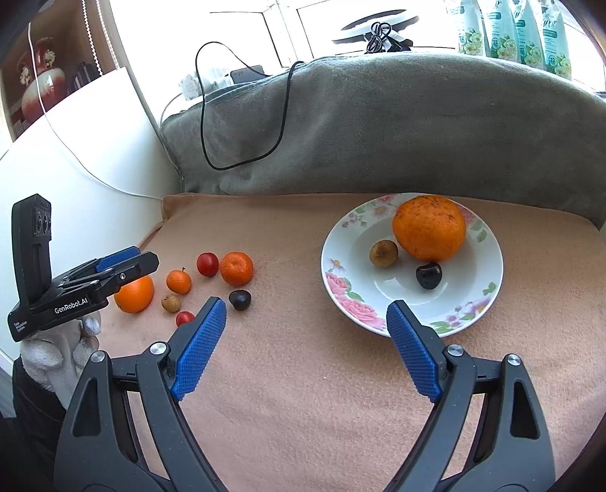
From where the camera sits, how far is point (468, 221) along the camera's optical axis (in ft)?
0.669

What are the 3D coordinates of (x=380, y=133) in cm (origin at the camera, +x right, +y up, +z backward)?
(8.2, 11.4, -22.4)

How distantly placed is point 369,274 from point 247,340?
0.139 m

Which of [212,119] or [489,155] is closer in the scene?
[489,155]

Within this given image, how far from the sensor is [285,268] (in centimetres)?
27.1

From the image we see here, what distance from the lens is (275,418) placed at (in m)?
0.147

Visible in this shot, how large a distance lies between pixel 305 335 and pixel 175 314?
7.30 inches

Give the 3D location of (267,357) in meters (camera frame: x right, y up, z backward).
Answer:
(-0.034, -0.110, -0.195)

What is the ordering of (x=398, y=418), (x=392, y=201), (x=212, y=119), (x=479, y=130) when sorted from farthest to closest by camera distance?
(x=212, y=119)
(x=392, y=201)
(x=479, y=130)
(x=398, y=418)

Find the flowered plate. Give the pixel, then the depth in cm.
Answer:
(341, 295), 19.2 cm

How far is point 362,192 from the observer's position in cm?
29.8

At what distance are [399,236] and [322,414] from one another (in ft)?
0.553

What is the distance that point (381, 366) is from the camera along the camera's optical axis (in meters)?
0.161

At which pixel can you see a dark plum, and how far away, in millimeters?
[429, 275], 184 millimeters

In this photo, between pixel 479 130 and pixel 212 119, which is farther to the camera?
pixel 212 119

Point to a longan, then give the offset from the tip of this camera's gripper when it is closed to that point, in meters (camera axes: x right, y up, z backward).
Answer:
(383, 253), offset (0.074, 0.023, -0.084)

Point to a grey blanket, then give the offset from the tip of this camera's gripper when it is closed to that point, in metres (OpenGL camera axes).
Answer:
(378, 132), offset (0.079, 0.151, -0.094)

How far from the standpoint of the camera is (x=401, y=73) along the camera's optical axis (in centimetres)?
17.3

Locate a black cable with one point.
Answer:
(202, 126)

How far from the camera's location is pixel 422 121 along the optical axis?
19.7 centimetres

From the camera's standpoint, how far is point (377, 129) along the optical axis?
0.727 feet

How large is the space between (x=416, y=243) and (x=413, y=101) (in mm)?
143
